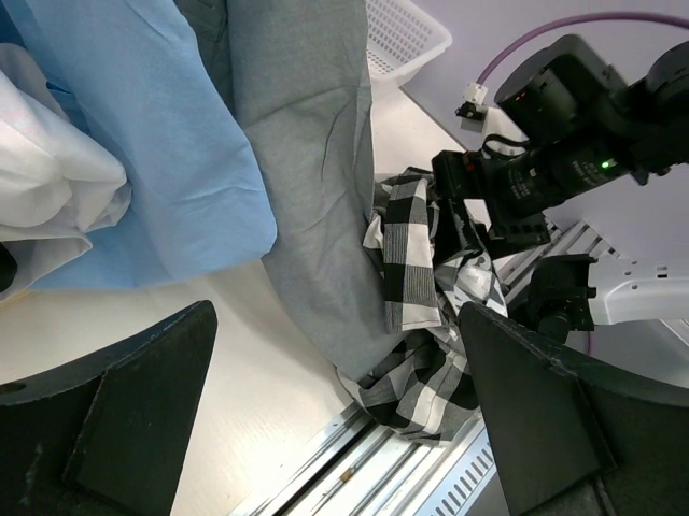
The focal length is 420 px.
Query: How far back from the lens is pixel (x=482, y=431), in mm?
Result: about 499 mm
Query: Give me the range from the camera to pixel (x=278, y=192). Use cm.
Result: about 32.3 cm
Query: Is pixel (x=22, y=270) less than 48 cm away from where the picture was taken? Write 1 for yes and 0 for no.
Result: 1
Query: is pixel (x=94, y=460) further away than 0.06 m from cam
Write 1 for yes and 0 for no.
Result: 1
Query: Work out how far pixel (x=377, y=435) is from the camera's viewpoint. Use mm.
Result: about 462 mm
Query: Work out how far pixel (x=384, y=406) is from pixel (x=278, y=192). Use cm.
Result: about 24.4 cm
